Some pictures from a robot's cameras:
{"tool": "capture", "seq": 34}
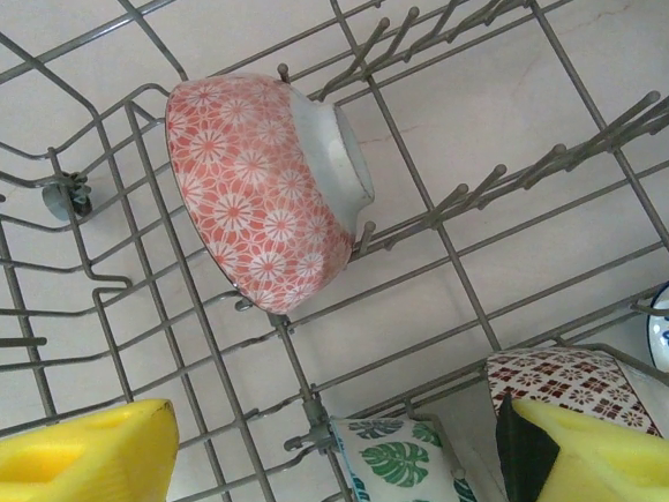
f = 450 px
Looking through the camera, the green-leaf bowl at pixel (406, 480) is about 0.169 m away.
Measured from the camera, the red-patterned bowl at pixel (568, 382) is 0.171 m away.
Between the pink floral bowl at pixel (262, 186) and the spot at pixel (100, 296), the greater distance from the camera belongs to the spot at pixel (100, 296).
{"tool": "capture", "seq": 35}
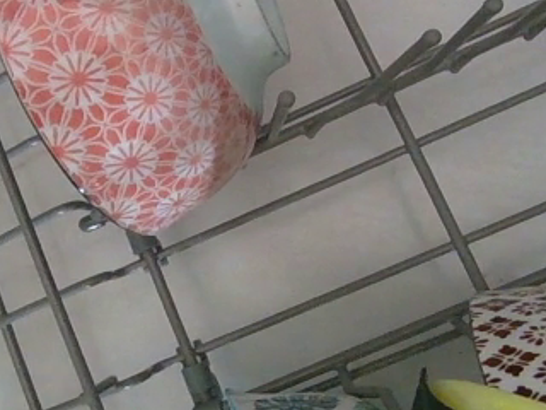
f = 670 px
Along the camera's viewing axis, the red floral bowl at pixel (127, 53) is 0.157 m out.
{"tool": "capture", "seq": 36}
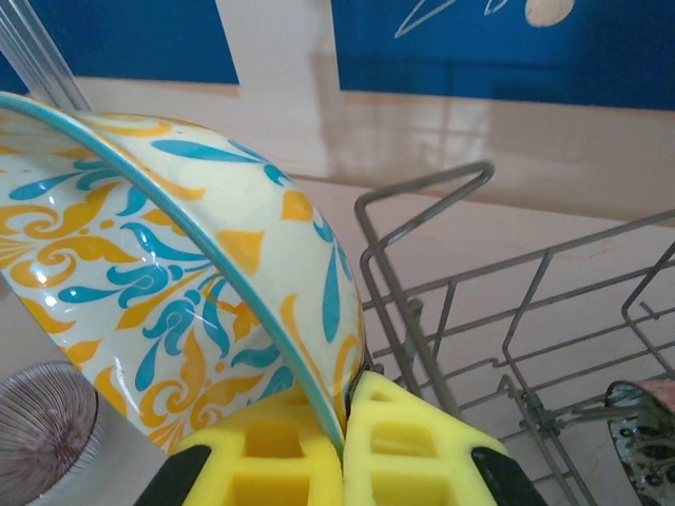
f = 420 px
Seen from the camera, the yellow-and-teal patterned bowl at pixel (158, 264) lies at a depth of 0.144 m.
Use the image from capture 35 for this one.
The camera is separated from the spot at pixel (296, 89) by 0.290 m.
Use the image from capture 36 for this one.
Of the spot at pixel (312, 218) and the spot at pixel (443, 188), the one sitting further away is the spot at pixel (443, 188).
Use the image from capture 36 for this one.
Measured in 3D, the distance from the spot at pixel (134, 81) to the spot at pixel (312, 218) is 0.555 m.
